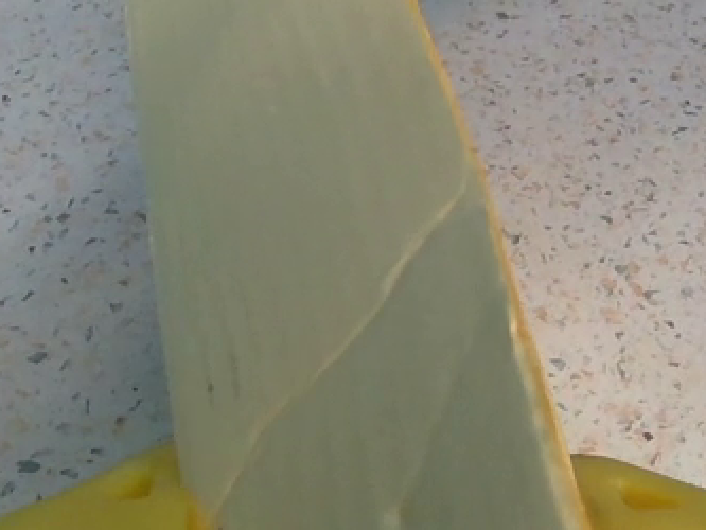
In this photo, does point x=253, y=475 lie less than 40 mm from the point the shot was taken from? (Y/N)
N

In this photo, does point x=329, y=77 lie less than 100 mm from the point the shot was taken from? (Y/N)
Y

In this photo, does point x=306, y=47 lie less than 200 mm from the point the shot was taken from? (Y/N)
Y

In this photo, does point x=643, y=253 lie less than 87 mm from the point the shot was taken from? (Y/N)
N

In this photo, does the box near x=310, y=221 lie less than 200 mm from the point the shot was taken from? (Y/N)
Y

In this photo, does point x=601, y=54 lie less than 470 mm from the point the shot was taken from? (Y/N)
Y

